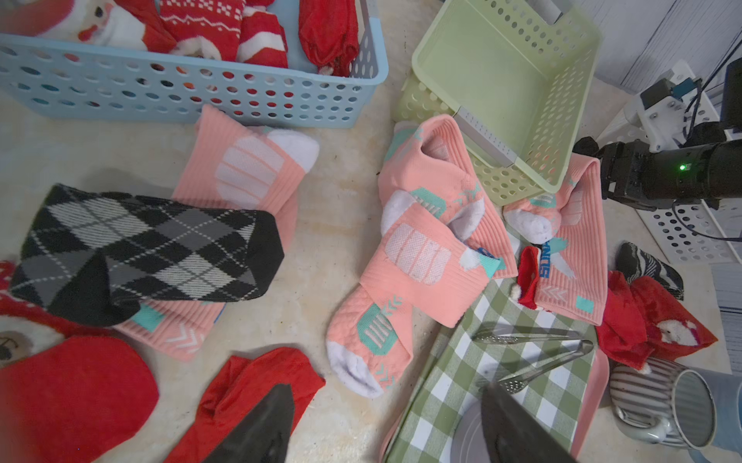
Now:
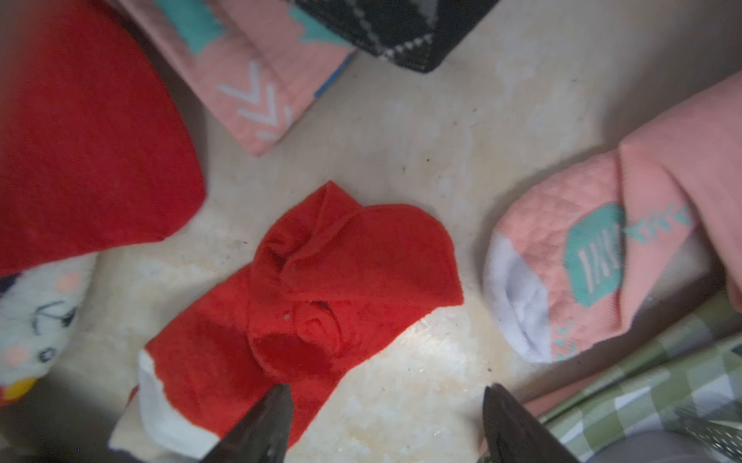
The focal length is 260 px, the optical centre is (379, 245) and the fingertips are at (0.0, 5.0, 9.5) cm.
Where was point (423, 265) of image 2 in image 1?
[293, 375]
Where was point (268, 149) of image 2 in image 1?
[194, 355]
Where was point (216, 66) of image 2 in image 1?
[163, 333]
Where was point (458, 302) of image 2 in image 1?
[323, 384]
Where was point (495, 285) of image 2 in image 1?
[335, 366]
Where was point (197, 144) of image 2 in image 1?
[151, 370]
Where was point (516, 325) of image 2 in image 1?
[354, 381]
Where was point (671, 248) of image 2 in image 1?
[408, 310]
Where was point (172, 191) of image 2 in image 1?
[139, 402]
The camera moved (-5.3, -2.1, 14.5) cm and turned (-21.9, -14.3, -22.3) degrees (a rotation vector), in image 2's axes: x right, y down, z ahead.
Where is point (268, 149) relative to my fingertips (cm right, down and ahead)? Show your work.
Match in image 1: (194, 355)
Lens distortion: small, but non-square pixels can throw off triangulation
Estimated depth ≈ 10.3 cm
Right of the camera ≈ -4.4 cm
Down from the camera ≈ -3.6 cm
From the fingertips = (right, down, depth) - fingertips = (-4.4, -3.6, 10.3) - (0.0, 5.0, 9.5) = (-4.4, -8.6, 0.8) cm
If I closed now, would that point be between the fingertips? no
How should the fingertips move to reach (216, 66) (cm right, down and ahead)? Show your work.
Match in image 1: (163, 333)
Lens distortion: small, but non-square pixels can throw off triangulation
Estimated depth ≈ 9.2 cm
Right of the camera ≈ -5.8 cm
Down from the camera ≈ -5.9 cm
From the fingertips = (right, down, depth) - fingertips = (-5.8, -5.9, 9.2) - (0.0, 5.0, 9.5) = (-5.8, -10.9, -0.3) cm
If I closed now, would that point be between the fingertips? no
